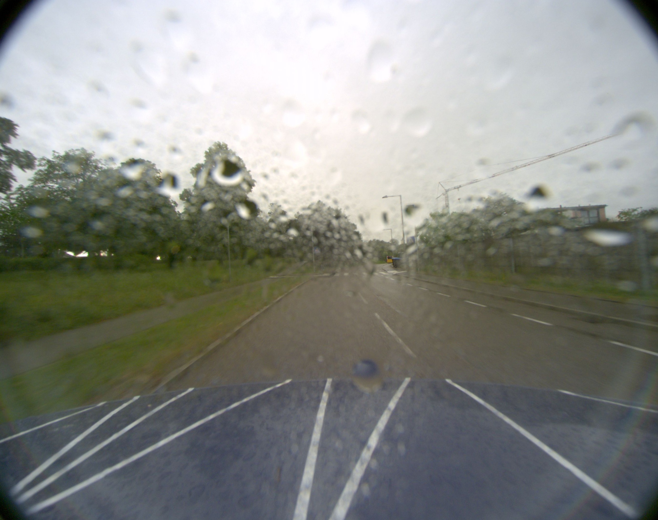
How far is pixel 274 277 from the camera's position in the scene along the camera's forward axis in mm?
24773

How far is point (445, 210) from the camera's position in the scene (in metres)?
27.9

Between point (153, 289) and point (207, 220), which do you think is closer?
point (153, 289)

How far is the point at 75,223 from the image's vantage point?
16409 mm

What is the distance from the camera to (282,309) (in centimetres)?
814

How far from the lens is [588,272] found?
340 inches

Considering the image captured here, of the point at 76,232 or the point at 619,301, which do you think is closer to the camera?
the point at 619,301

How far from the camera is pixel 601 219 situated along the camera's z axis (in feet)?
99.2

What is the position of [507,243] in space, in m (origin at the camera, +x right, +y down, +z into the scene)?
(9.55, -1.03, 12.44)

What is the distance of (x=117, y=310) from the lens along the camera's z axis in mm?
7472

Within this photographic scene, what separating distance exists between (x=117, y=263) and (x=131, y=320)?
21.2m

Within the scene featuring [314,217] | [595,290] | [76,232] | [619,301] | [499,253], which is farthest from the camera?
[314,217]

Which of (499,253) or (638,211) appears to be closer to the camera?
(499,253)

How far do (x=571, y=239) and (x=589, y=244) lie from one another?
66 centimetres

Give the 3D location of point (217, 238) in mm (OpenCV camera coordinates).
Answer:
(-13808, -2965, 28225)

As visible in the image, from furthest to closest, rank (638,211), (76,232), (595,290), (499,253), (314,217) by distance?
1. (638,211)
2. (314,217)
3. (76,232)
4. (499,253)
5. (595,290)

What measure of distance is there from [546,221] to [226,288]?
19.8 meters

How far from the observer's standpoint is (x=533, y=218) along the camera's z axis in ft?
43.6

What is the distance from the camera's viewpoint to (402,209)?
2491 cm

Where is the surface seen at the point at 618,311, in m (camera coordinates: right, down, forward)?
(7.42, 1.27, 5.94)

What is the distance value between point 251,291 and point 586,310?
43.0 feet

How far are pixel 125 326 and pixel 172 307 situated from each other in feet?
9.22

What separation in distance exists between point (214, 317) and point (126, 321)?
2808mm
